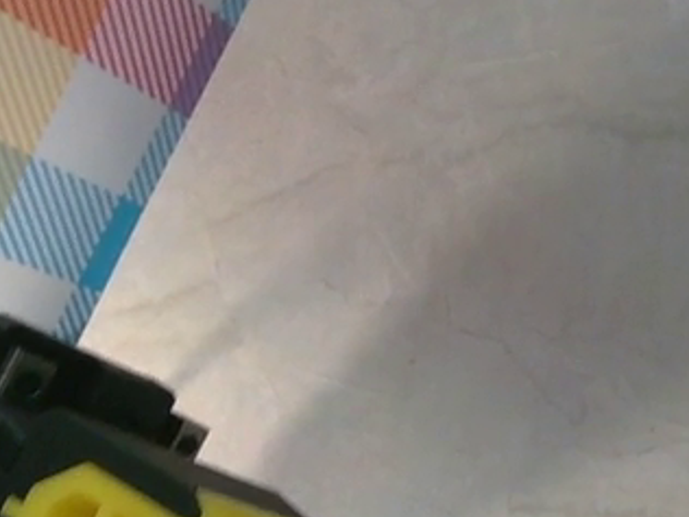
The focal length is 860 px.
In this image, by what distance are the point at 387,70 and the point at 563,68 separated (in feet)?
0.42

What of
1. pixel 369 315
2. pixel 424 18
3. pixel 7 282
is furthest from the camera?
pixel 7 282

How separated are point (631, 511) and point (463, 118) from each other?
0.24 meters

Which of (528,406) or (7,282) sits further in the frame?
(7,282)

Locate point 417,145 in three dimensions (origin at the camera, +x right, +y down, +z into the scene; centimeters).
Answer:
(4.3, -6.6, 52.2)

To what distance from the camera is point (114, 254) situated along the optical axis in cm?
77.1

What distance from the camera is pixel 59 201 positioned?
72.3 cm

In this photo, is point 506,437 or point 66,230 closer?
point 506,437

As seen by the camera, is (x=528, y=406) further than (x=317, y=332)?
No

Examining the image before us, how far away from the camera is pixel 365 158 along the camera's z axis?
54.7 centimetres

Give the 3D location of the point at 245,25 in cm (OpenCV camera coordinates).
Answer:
(-7.7, -17.9, 68.8)

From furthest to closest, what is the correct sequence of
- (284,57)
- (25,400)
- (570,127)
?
(284,57) → (570,127) → (25,400)

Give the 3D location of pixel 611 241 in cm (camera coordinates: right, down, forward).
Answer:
(12.8, -0.8, 41.4)

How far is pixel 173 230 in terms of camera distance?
662mm

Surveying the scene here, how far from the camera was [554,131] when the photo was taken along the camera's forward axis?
0.46 metres

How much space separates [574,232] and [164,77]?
1.422ft

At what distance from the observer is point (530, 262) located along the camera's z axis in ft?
1.44

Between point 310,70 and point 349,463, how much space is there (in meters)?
0.28

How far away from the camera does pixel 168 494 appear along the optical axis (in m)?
0.14

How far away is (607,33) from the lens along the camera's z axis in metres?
0.46

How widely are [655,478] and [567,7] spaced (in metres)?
0.26

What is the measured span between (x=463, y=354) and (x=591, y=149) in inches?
4.80

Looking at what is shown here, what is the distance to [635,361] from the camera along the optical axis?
0.38 metres
